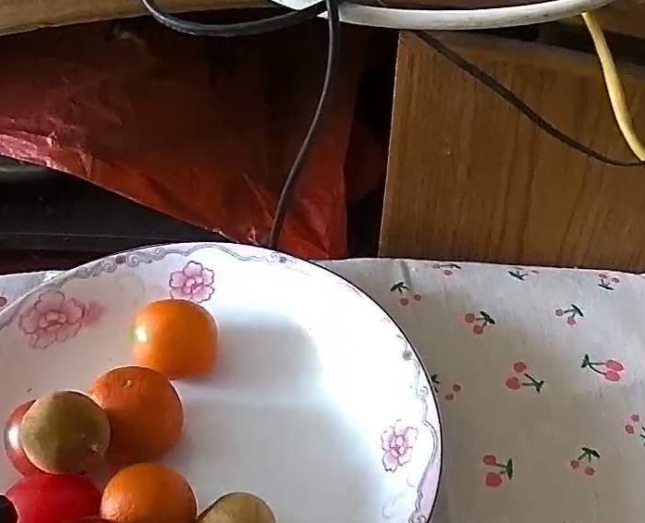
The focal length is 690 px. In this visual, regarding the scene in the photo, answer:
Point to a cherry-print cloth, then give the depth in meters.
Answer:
(590, 415), 0.254 meters

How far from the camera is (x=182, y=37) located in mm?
397

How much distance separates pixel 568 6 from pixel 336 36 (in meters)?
0.086

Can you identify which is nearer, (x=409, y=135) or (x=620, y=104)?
(x=620, y=104)

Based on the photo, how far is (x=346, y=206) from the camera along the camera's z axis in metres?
0.433

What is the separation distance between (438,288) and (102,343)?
14.2 cm

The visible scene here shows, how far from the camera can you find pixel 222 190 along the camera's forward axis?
1.291ft

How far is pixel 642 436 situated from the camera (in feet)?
0.808

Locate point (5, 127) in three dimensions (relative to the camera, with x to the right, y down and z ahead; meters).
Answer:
(-0.168, -0.080, 0.344)

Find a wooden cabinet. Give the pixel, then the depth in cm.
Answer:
[512,191], 30.1 cm

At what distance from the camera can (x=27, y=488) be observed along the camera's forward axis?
196 mm

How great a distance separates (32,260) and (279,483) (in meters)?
0.266

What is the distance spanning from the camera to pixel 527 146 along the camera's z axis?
0.938 feet

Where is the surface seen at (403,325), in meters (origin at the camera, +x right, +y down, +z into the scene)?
(0.033, 0.026, 0.282)

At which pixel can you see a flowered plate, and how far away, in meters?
(330, 415), 0.245 meters

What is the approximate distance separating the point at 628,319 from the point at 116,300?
0.718ft

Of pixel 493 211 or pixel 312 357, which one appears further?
pixel 493 211

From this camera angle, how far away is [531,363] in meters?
0.271

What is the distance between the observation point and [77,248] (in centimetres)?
40.4

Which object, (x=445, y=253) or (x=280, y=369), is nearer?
(x=280, y=369)
